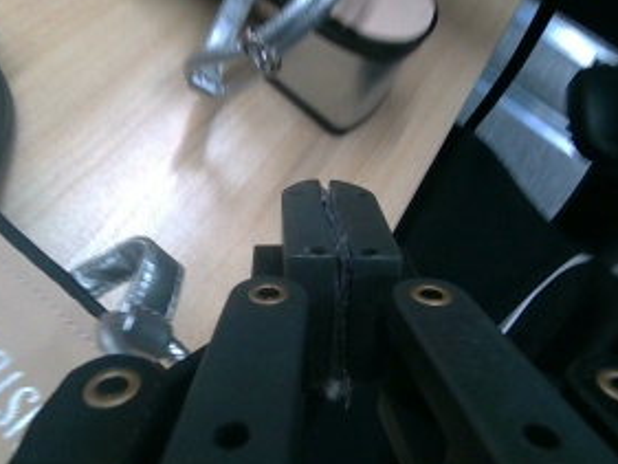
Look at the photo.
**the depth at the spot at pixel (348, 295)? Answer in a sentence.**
The distance from the camera to the spot at pixel (348, 295) is 88 millimeters.

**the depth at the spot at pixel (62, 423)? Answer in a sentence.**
The distance from the camera to the spot at pixel (62, 423) is 54 millimeters.

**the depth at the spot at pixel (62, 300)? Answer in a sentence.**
The distance from the camera to the spot at pixel (62, 300) is 151 millimeters.

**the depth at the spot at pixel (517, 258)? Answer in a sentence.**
The distance from the camera to the spot at pixel (517, 258) is 305 millimeters.

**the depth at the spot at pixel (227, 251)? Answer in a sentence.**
The distance from the camera to the spot at pixel (227, 251) is 175 millimeters.

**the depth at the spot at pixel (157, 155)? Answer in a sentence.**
The distance from the camera to the spot at pixel (157, 155) is 183 millimeters.

